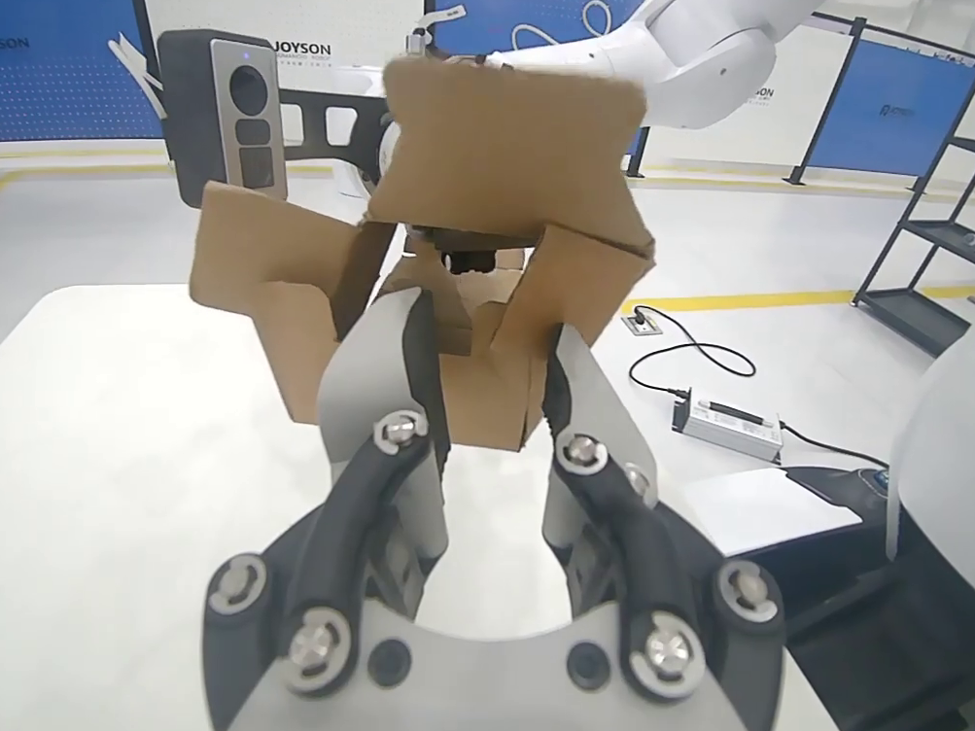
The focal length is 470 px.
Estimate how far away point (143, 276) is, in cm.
165.6
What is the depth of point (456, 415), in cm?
14.8
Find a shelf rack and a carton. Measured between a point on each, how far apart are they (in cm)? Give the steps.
Shelf rack: pixel (910, 312), depth ≈ 191.5 cm
Carton: pixel (500, 156), depth ≈ 10.3 cm
Difference across the image ≈ 180.2 cm
Depth difference = 191.5 - 10.3 = 181.2 cm
Straight-line distance = √(difference across the image² + depth difference²) = √(180.2² + 181.2²) = 255.5 cm
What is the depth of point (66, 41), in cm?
216.1
